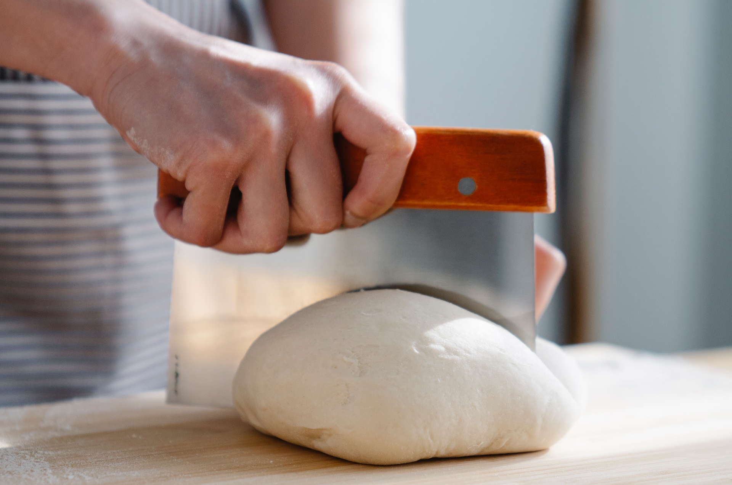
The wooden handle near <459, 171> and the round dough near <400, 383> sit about 9 cm from each other.
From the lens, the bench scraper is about 37 cm away.
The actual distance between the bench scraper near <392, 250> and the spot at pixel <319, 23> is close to 20 cm.
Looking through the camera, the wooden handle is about 36 cm away.
